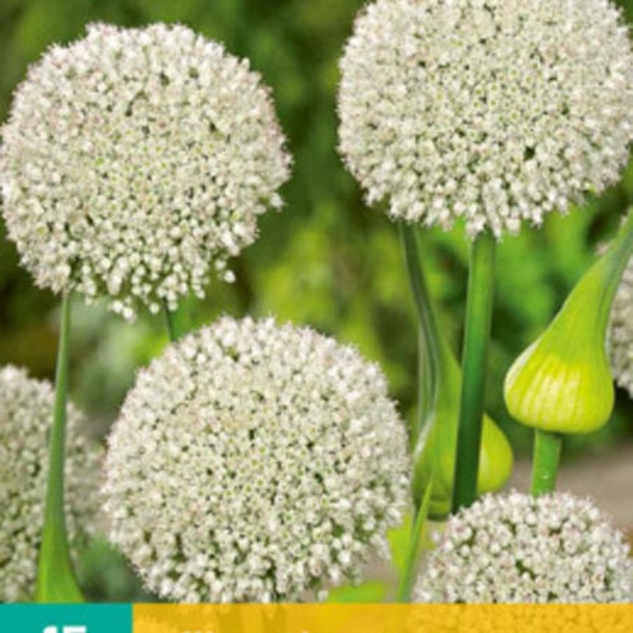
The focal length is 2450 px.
**Question:** Am I right that the green bud sheath at [446, 448] is wider than 10 mm? Format: JSON
**Answer:** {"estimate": true}

**Question:** How wide should I open the fingers to get around the spherical flower head at [253, 464]? Use millimeters. Format: JSON
**Answer:** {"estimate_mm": 81}

